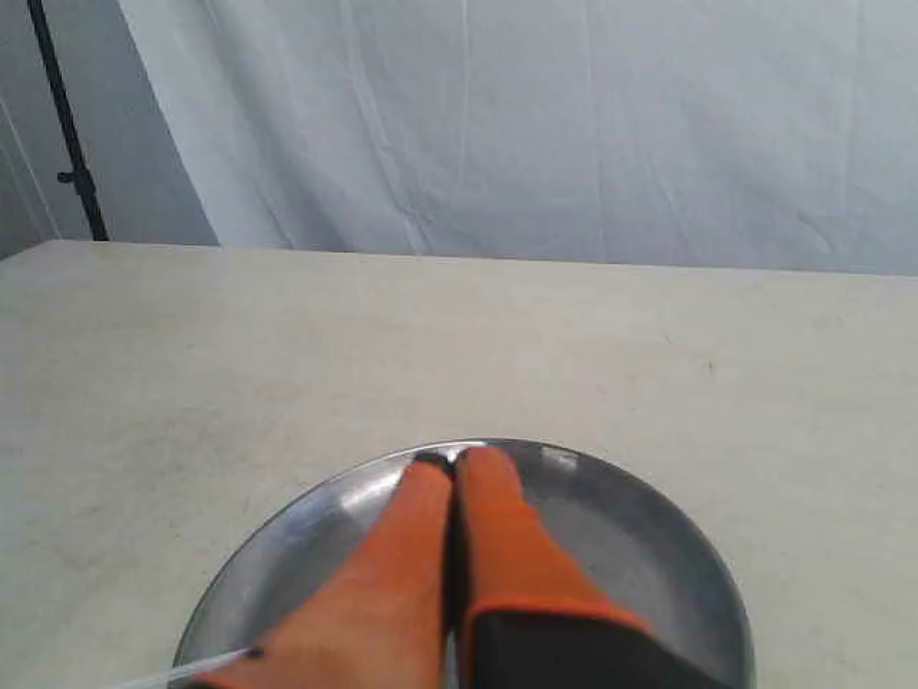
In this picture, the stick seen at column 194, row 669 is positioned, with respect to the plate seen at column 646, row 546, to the left.
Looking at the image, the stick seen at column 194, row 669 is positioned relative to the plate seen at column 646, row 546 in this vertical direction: down.
